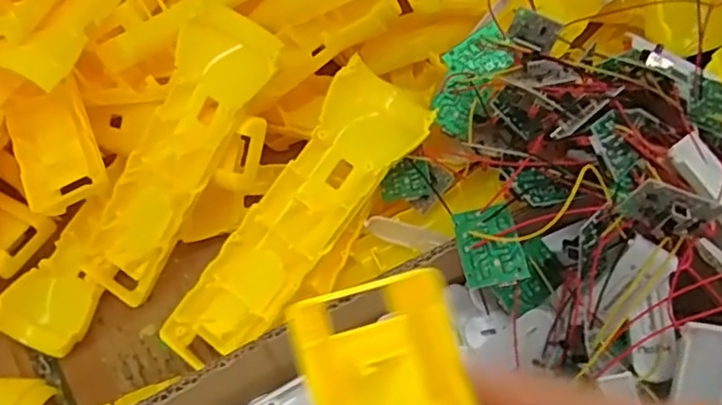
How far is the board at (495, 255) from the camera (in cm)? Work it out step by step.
Edge pixels: (480, 210), (500, 285)
Actual size ≈ 3.4 cm
Size in pixels = √((500 - 480)² + (285 - 210)²) = 78 px
Focal length ≈ 630 px
Depth = focal length × actual size / size in pixels = 630 × 3.4 / 78 = 27.5 cm
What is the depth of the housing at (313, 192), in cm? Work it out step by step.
Edge pixels: (393, 85), (195, 369)
Actual size ≈ 16.9 cm
Size in pixels = √((393 - 195)² + (369 - 85)²) = 346 px
Depth = focal length × actual size / size in pixels = 630 × 16.9 / 346 = 30.8 cm
